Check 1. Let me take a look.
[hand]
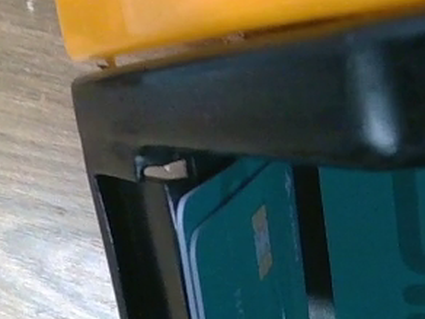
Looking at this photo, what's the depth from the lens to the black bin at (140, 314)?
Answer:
3.0 inches
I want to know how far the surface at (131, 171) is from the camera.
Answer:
2.7 inches
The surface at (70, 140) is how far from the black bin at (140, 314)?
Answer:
2.3 inches
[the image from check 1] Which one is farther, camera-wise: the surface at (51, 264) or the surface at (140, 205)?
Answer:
the surface at (51, 264)
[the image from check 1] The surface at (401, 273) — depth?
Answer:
3.9 inches
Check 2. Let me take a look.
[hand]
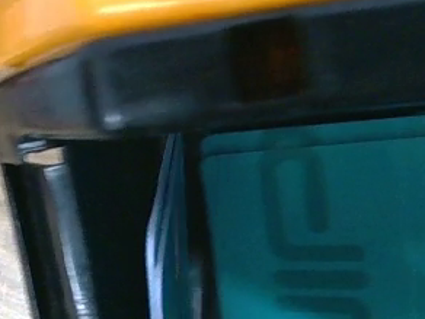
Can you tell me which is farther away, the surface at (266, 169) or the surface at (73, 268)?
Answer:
the surface at (266, 169)
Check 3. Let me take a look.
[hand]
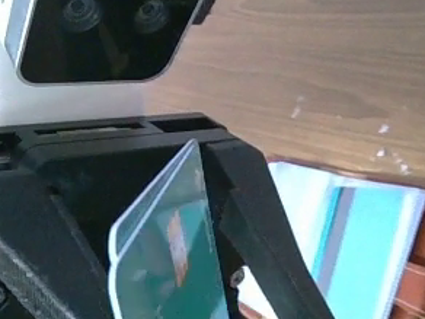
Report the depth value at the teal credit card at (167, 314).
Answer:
3.4 inches
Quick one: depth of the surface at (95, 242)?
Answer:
6.3 inches
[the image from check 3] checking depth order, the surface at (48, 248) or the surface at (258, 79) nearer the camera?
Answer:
the surface at (48, 248)
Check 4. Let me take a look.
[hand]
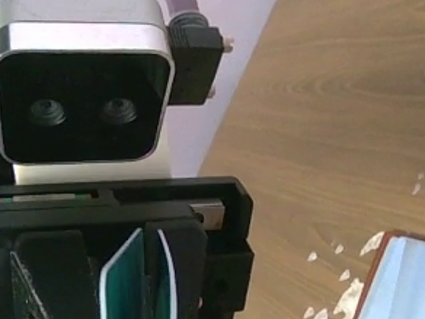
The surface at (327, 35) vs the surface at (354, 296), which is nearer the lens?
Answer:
the surface at (354, 296)
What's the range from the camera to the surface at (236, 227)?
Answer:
7.8 inches
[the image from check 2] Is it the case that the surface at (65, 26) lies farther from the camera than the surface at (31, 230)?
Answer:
nope
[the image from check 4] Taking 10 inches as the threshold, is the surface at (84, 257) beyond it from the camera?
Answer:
nope
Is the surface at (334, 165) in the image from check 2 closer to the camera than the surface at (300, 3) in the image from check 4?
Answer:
yep
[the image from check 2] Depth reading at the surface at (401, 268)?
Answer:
4.7 inches
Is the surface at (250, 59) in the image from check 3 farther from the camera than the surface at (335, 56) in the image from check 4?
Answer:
nope
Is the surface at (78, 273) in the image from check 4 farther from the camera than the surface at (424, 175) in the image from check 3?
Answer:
nope
